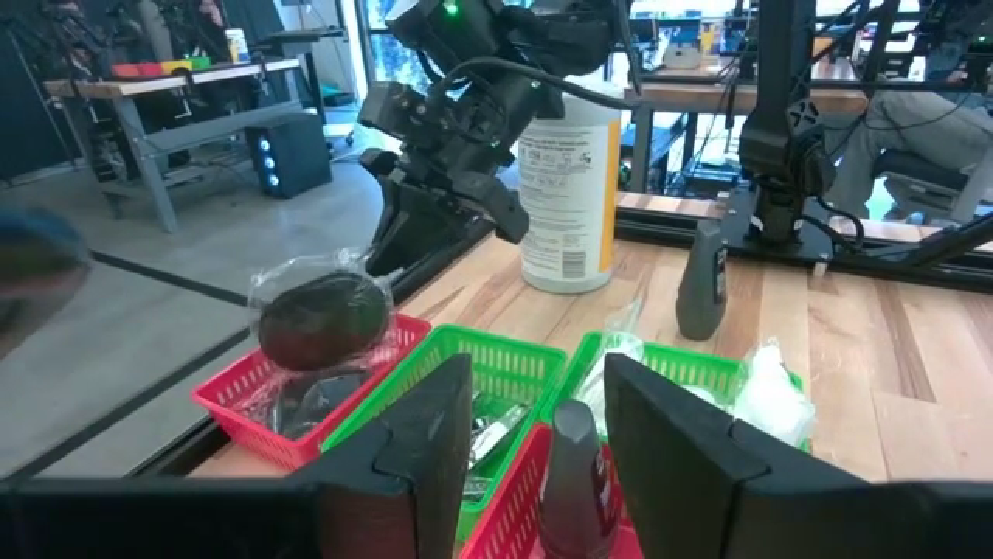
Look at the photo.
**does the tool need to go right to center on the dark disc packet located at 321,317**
no

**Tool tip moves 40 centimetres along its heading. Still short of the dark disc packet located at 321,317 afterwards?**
no

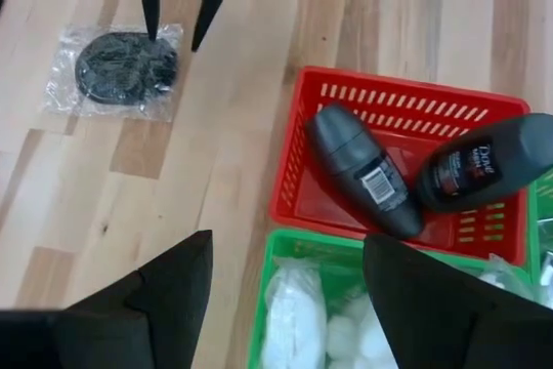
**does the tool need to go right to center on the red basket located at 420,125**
yes

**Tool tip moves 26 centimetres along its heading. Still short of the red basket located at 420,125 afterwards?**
no

